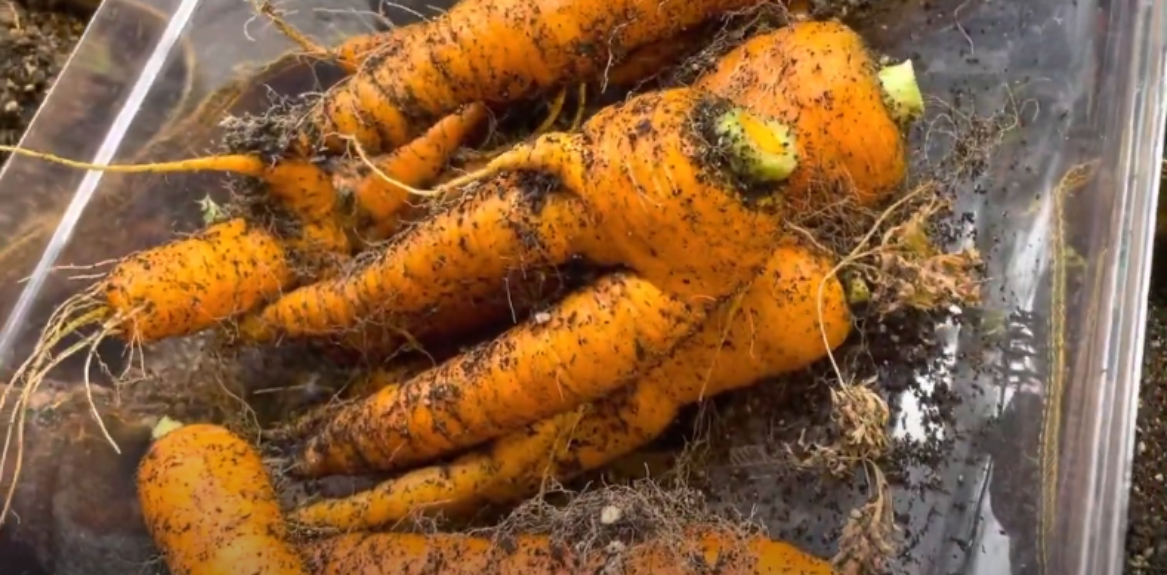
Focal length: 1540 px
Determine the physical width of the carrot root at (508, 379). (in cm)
2.5 centimetres wide.
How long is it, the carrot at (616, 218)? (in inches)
Best guess, 5.6 inches.
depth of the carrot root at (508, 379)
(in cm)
That's 42.4 centimetres.
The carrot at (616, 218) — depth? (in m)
I'd say 0.390 metres.
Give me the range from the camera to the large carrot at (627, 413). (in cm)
Looks like 44.0 centimetres.
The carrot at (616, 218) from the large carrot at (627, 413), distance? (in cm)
I'd say 7.4 centimetres.
